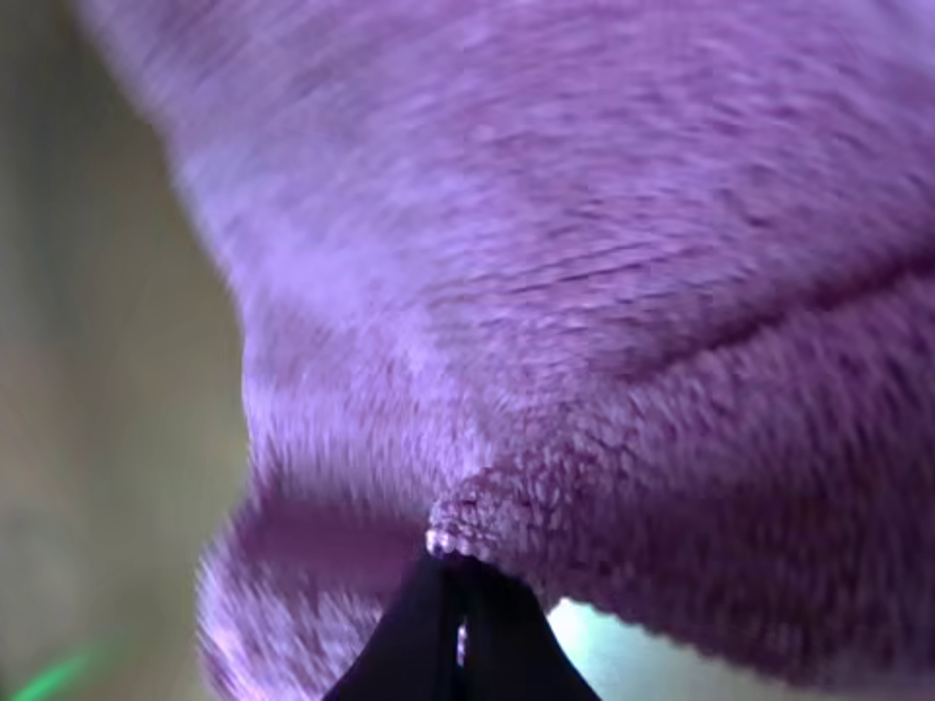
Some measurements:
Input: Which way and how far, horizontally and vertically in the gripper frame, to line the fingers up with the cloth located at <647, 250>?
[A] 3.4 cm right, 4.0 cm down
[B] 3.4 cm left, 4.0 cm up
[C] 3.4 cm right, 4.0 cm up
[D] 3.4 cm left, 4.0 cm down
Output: C
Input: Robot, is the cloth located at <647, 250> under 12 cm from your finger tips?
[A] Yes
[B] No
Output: A
